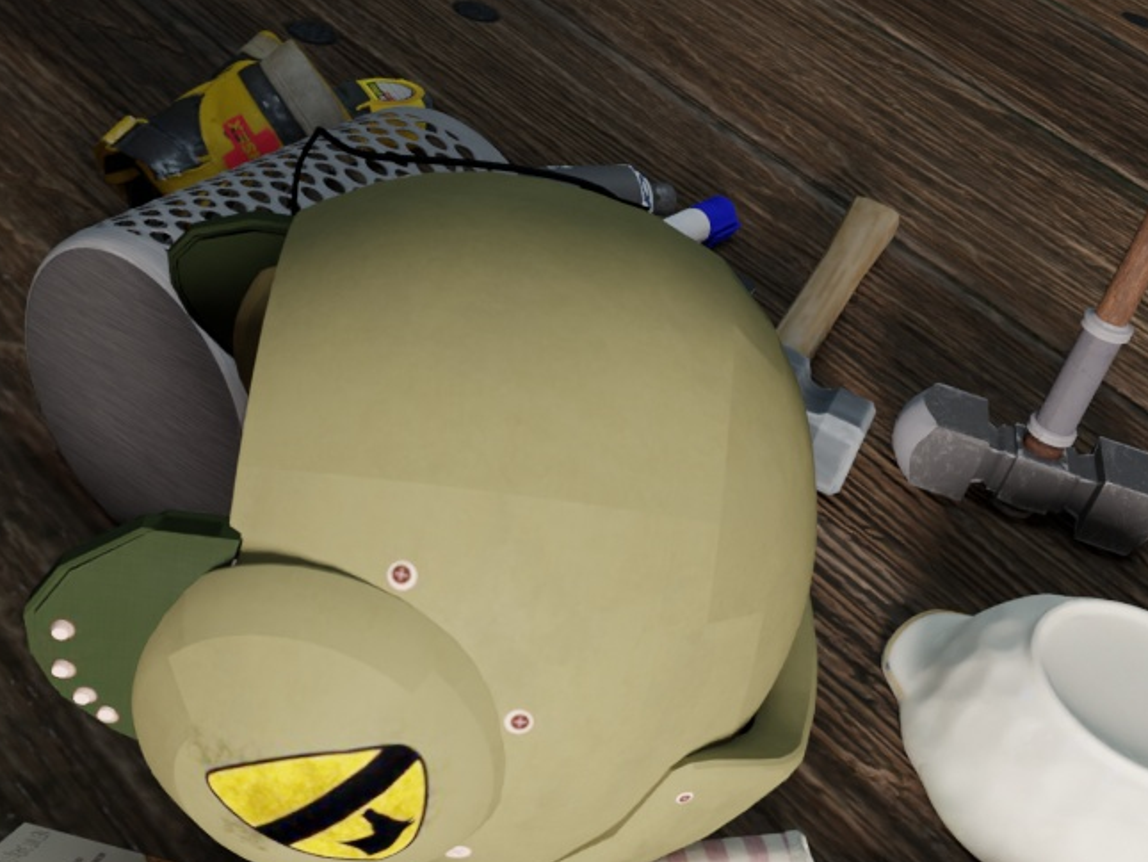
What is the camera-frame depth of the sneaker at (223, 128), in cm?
89.9
